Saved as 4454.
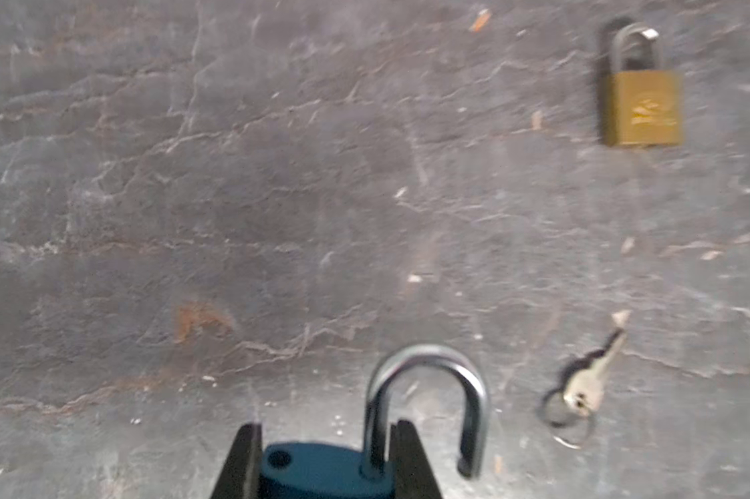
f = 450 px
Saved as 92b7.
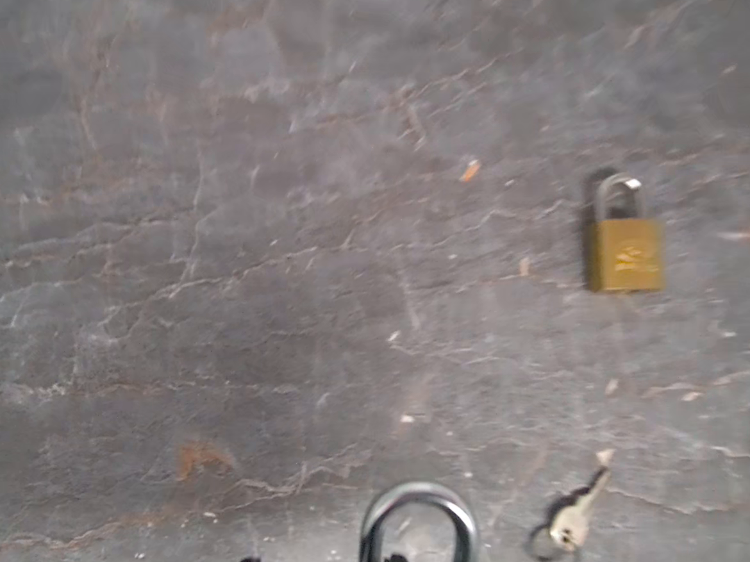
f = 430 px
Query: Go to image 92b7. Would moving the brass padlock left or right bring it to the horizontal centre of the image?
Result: left
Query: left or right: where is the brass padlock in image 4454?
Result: right
